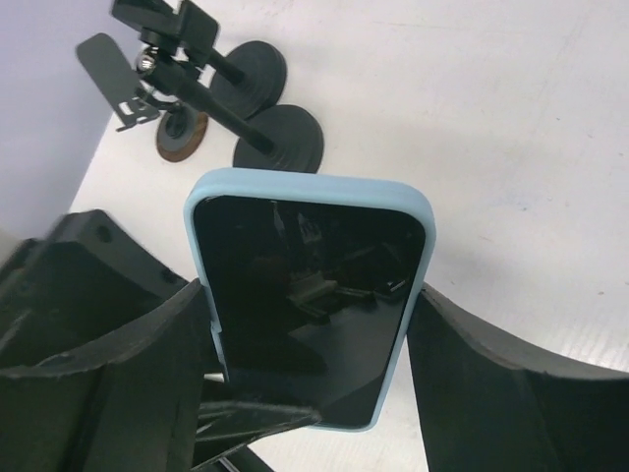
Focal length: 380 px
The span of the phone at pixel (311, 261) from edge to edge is 7.0 centimeters.
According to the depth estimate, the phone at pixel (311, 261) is 12.1 centimeters from the camera.
